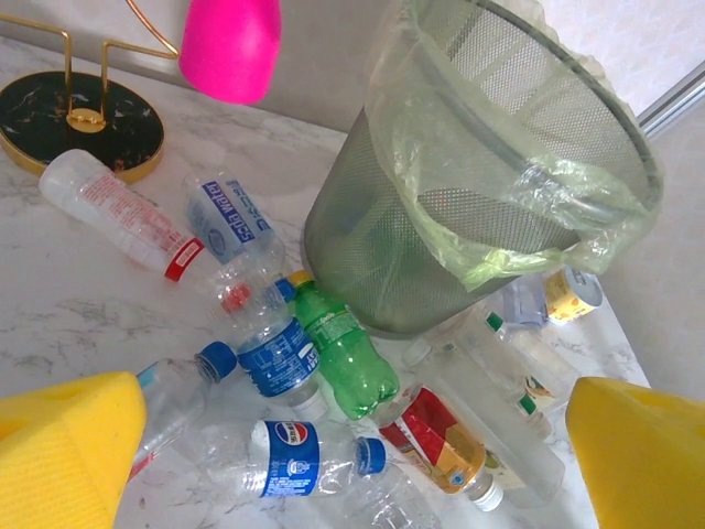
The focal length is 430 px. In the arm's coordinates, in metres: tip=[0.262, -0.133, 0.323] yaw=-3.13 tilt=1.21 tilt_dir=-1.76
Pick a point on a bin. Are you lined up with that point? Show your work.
Bin: at (369, 237)
Spot straight below the gripper: (164, 522)
Offset right in the picture ≈ 0.104 m
Offset up in the picture ≈ 0.218 m
Picture right, in the arm's axes = (cos(yaw), sin(yaw)) = (cos(-3.13), sin(-3.13)) = (-1.000, -0.012)
Picture up, in the arm's axes = (-sin(yaw), cos(yaw)) = (0.012, -1.000)
Move = offset right × picture right + offset up × picture up = 0.104 × (-1.000, -0.012) + 0.218 × (0.012, -1.000) = (-0.101, -0.219) m
New position = tip + move = (0.262, -0.133) + (-0.101, -0.219) = (0.161, -0.352) m
Length of the move = √((-0.101)² + (-0.219)²) = 0.241 m
Lined up (within 0.02 m)? 0.241 ≥ 0.02, so no
